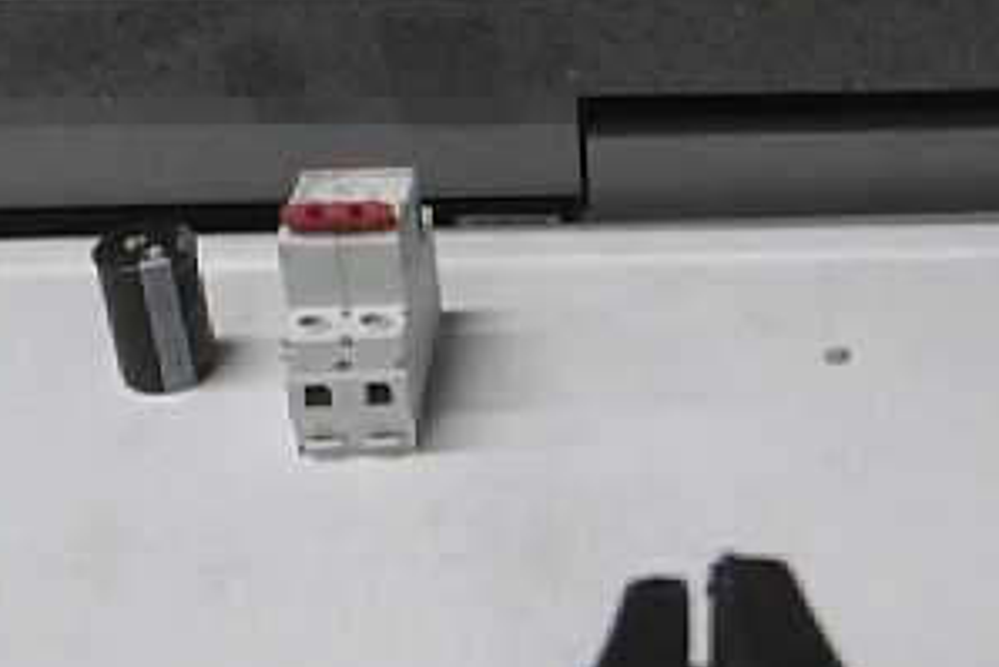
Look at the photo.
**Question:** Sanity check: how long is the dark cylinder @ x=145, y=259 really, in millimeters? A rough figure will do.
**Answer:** ~51 mm

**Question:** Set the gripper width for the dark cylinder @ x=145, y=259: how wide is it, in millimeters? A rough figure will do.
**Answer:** ~27 mm

